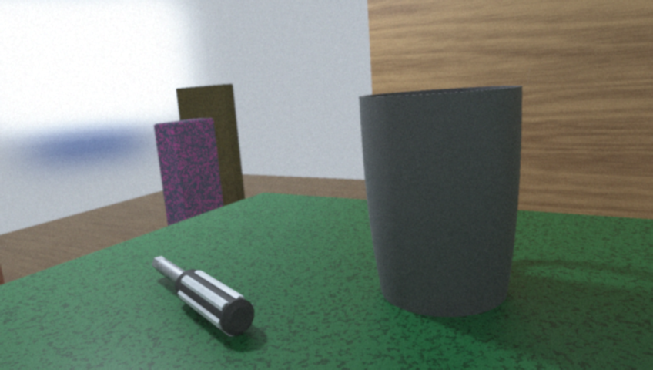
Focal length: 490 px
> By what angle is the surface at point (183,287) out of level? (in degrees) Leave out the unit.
68
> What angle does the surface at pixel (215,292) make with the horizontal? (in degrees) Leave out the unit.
7
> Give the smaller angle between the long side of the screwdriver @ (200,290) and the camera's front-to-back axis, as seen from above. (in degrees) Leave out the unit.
37
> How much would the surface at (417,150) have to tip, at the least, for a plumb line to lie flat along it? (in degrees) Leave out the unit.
1
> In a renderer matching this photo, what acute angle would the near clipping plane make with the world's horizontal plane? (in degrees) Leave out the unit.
78
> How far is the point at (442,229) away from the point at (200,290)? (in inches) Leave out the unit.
5
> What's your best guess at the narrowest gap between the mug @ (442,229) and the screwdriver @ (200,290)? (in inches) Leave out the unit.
3
